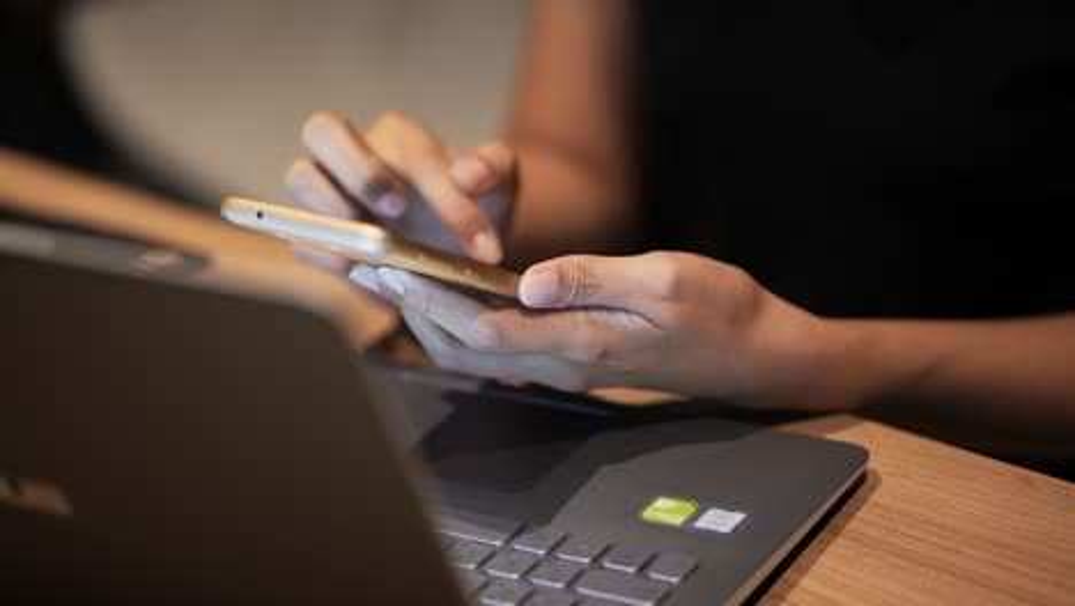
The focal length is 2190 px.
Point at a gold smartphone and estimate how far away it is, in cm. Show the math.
Location: (370, 244)
Opposite edges: (221, 203), (517, 285)
Apparent span = √((517 − 221)² + (285 − 203)²) = 307 px
Physical span ≈ 11.5 cm
Distance = focal length × physical span / apparent span = 2190 × 11.5 / 307 = 82.0 cm
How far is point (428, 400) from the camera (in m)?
1.015
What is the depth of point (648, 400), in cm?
103.7
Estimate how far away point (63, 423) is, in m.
0.705
